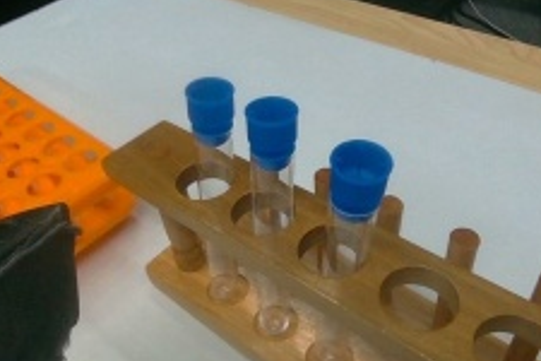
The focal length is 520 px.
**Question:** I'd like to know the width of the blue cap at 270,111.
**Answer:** 1.5 cm

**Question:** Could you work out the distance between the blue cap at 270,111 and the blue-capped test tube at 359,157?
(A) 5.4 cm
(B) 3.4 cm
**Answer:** B

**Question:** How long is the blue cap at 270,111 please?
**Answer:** 2.2 cm

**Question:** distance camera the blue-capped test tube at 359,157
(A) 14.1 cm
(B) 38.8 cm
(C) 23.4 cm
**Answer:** A

